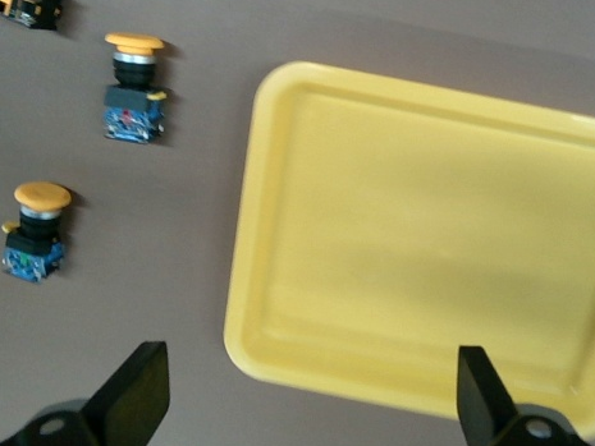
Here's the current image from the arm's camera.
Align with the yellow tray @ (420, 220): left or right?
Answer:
The yellow tray @ (420, 220)? right.
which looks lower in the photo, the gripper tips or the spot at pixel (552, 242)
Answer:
In the photo, the gripper tips appear lower than the spot at pixel (552, 242).
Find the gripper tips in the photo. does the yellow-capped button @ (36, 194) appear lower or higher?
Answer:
The yellow-capped button @ (36, 194) is higher in the photo.
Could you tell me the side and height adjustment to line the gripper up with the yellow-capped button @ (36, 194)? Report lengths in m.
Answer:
0.239 meters left and 0.019 meters up, then it's aligned.
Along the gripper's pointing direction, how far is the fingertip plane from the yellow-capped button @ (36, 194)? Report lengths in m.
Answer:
It's 0.235 meters.
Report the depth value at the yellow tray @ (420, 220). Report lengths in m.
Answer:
The depth is 0.404 meters.
